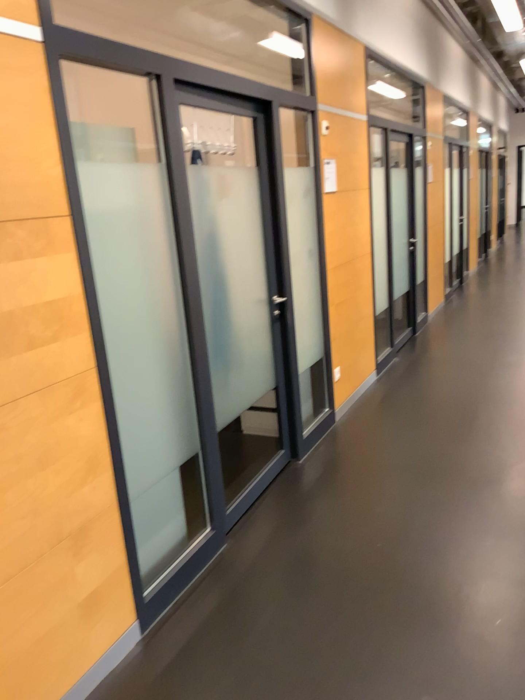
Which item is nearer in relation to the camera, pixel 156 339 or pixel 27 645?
pixel 27 645

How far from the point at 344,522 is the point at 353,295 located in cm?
194

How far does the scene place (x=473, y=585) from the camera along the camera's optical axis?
2316 millimetres

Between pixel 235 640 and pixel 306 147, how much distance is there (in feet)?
9.15

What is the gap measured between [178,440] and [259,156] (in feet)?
5.20

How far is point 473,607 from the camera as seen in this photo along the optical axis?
2203 mm

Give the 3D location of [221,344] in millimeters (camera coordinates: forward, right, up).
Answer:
(2859, -196, -11)

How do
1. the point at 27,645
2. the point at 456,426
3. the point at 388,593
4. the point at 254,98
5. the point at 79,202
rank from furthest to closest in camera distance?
the point at 456,426 → the point at 254,98 → the point at 388,593 → the point at 79,202 → the point at 27,645

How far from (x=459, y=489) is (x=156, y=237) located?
2.00m

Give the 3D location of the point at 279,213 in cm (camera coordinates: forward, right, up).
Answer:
(329, 10, 73)

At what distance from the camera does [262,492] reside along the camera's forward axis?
318 cm

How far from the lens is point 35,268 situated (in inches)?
67.9

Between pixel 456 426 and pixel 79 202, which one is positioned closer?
pixel 79 202

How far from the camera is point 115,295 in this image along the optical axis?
2.18 m

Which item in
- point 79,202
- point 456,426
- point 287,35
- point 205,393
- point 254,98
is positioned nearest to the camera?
point 79,202

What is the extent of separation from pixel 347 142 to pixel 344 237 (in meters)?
0.71

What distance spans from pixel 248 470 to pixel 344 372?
128 cm

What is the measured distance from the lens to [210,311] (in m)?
2.75

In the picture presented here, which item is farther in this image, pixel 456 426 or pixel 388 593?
pixel 456 426

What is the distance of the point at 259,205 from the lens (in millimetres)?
3156

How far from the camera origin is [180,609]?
2334 mm

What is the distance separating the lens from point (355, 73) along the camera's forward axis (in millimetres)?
4418

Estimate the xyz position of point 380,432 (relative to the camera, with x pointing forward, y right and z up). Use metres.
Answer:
(3.90, 0.80, -0.60)
